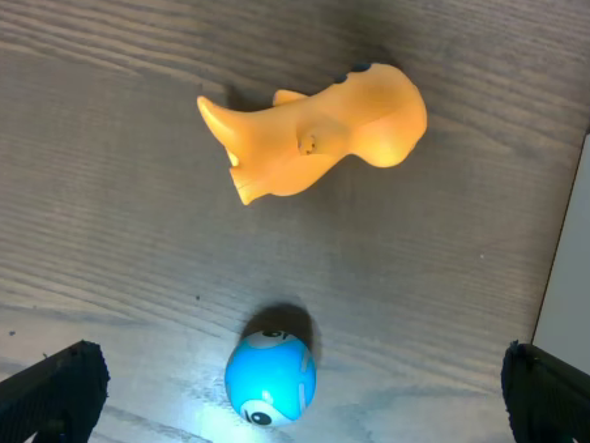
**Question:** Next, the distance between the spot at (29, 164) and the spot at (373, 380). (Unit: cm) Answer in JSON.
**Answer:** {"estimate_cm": 30.4}

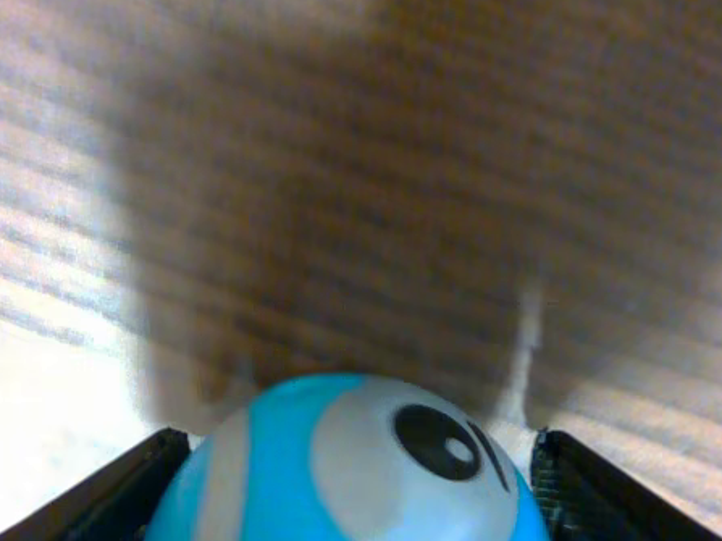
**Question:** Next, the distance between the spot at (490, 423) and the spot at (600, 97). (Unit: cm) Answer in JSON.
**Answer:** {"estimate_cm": 6.2}

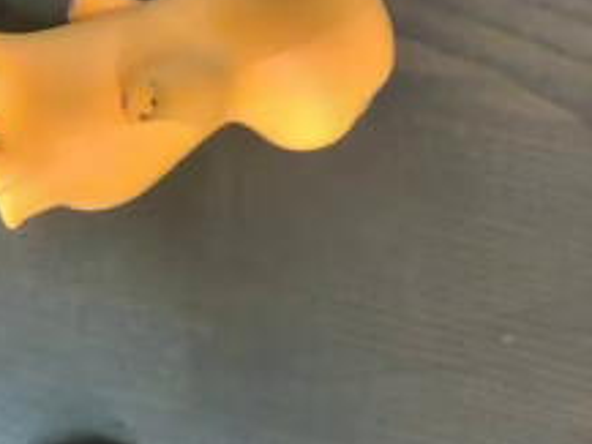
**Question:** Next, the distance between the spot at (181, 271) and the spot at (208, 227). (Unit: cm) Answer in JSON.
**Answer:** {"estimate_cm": 1.9}

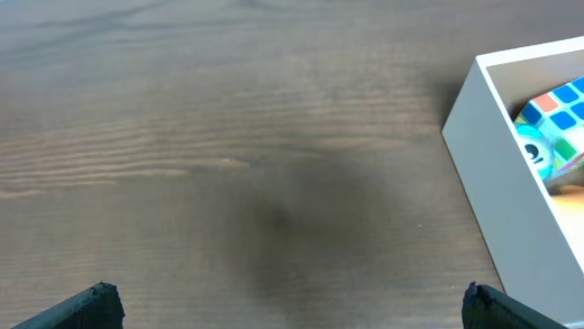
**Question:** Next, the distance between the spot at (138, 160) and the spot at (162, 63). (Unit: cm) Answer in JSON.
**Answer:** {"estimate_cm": 13.5}

